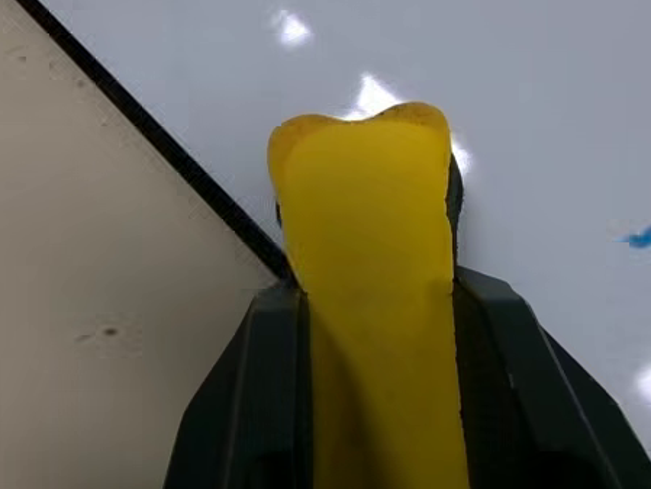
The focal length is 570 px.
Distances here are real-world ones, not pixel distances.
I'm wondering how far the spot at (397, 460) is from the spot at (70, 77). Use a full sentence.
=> The spot at (70, 77) and the spot at (397, 460) are 120 mm apart.
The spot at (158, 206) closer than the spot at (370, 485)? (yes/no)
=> no
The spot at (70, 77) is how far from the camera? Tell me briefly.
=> The depth of the spot at (70, 77) is 143 mm.
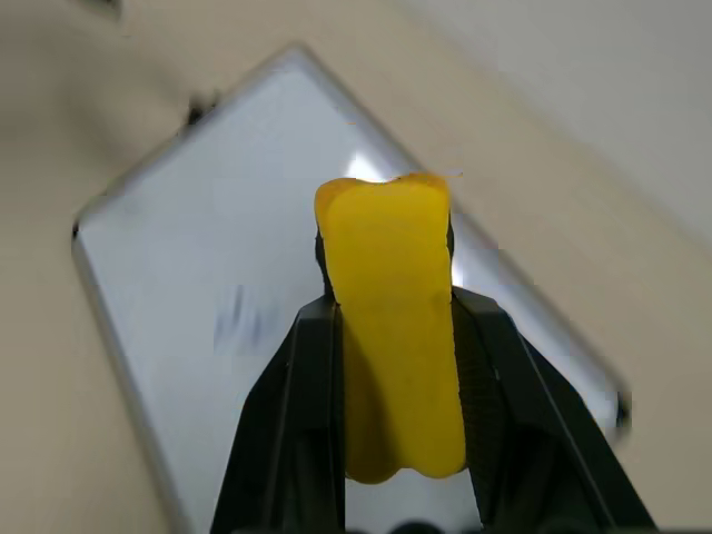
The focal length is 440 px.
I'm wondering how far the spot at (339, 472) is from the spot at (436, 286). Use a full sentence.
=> The spot at (436, 286) and the spot at (339, 472) are 41 mm apart.
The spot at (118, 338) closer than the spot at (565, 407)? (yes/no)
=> no
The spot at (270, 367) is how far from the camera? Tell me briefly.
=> The depth of the spot at (270, 367) is 73 mm.
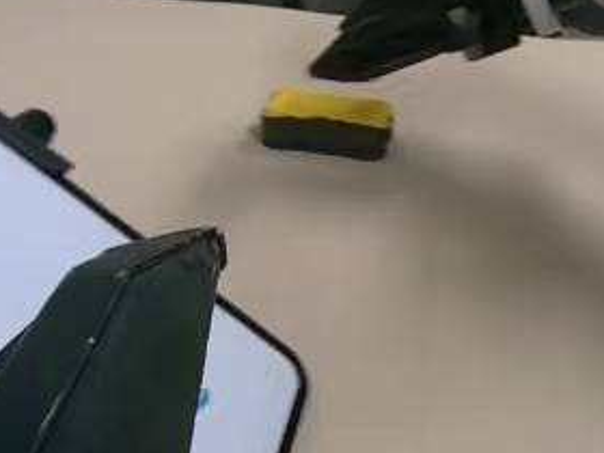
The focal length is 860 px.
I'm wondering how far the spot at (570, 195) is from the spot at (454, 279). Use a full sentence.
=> The spot at (454, 279) and the spot at (570, 195) are 98 mm apart.
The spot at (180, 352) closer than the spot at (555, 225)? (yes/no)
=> yes
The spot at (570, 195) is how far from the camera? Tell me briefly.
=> The depth of the spot at (570, 195) is 419 mm.
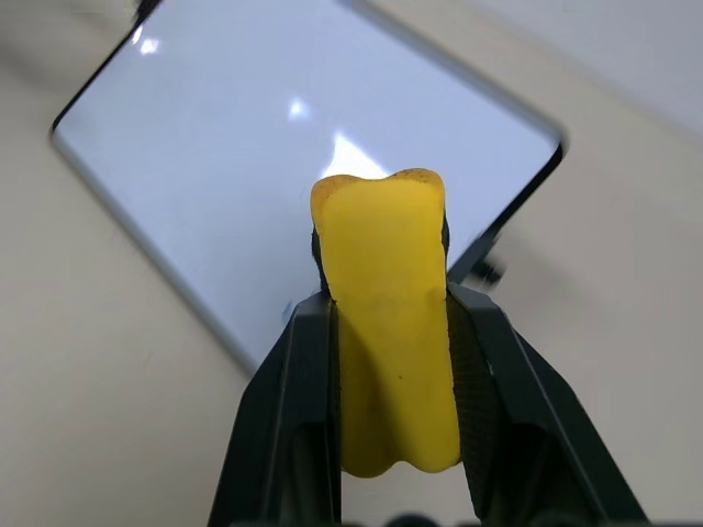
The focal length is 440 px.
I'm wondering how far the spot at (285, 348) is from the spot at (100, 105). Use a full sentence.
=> The spot at (100, 105) and the spot at (285, 348) are 294 mm apart.
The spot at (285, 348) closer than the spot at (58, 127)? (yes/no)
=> yes
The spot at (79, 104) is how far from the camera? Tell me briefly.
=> The depth of the spot at (79, 104) is 297 mm.
